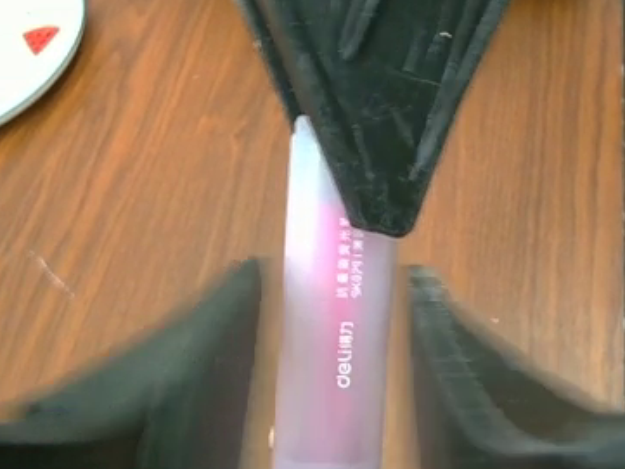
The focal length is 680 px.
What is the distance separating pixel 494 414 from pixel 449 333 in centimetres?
3.1

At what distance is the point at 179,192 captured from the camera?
440 mm

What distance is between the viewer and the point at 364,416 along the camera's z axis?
0.457ft

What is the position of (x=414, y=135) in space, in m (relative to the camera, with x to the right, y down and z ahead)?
(0.020, -0.019, 0.129)

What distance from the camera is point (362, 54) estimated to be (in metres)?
0.12

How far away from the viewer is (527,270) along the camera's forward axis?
0.39 m

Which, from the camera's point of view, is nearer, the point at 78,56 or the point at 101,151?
the point at 101,151

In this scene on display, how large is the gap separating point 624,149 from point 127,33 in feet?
1.21

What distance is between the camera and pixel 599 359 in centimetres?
35.9

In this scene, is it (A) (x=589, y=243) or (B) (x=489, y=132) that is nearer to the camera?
(A) (x=589, y=243)

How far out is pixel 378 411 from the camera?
0.14 meters

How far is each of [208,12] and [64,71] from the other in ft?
0.38

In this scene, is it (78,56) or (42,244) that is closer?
(42,244)

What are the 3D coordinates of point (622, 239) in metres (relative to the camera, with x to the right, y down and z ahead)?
(0.184, 0.003, 0.389)

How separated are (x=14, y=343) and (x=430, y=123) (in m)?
0.34

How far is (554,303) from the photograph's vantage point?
0.38m

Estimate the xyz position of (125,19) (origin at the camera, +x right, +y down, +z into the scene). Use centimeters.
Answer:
(-14.5, -16.7, 52.2)

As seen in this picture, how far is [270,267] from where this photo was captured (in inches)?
16.04

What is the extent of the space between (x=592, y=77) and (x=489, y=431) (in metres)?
0.44

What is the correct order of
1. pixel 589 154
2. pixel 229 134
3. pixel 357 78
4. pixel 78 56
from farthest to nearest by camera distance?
pixel 78 56 > pixel 229 134 > pixel 589 154 > pixel 357 78

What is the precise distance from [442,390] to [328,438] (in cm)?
5.8

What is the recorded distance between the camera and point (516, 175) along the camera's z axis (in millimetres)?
417

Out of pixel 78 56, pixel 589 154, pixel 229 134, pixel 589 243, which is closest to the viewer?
pixel 589 243
